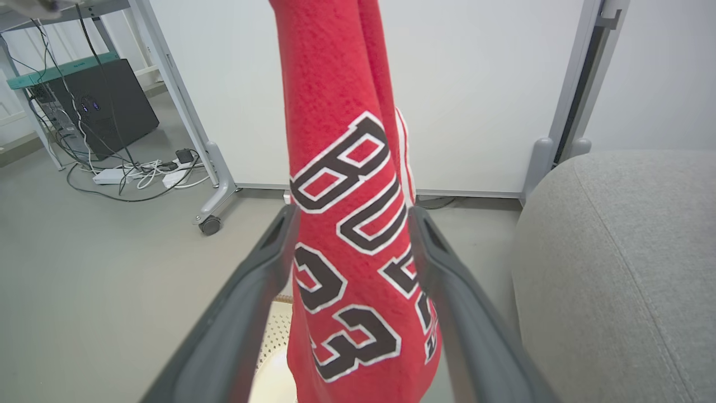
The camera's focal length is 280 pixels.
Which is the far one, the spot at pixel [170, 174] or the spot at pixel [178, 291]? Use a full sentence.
Of the two, the spot at pixel [170, 174] and the spot at pixel [178, 291], the farther is the spot at pixel [170, 174].
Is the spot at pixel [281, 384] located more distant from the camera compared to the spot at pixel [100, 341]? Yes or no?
no
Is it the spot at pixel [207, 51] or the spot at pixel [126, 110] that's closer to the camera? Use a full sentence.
Of the spot at pixel [207, 51] and the spot at pixel [126, 110], the lower depth value goes to the spot at pixel [207, 51].
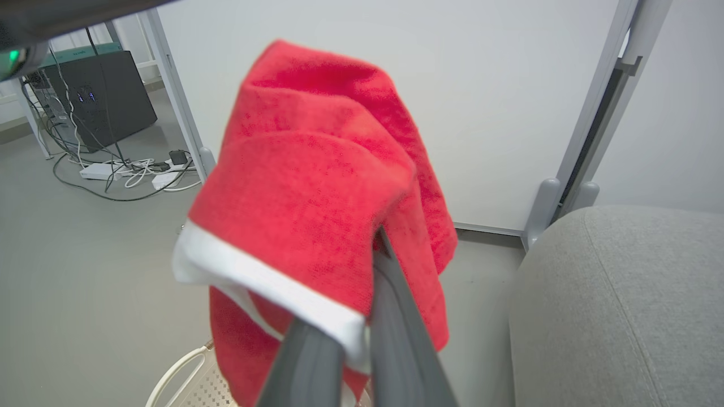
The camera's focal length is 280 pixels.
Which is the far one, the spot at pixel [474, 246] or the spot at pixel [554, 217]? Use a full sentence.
Of the two, the spot at pixel [474, 246] and the spot at pixel [554, 217], the farther is the spot at pixel [474, 246].
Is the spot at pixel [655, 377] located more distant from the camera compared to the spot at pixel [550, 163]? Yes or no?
no
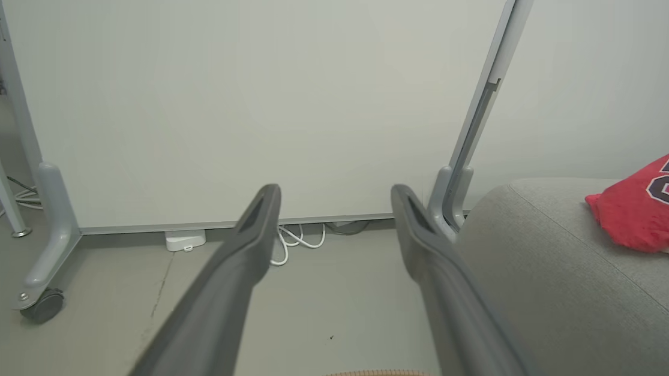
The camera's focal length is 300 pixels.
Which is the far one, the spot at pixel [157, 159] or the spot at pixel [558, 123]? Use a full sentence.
Of the two, the spot at pixel [157, 159] and the spot at pixel [558, 123], the farther is the spot at pixel [558, 123].
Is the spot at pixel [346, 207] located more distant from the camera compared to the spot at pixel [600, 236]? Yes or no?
yes
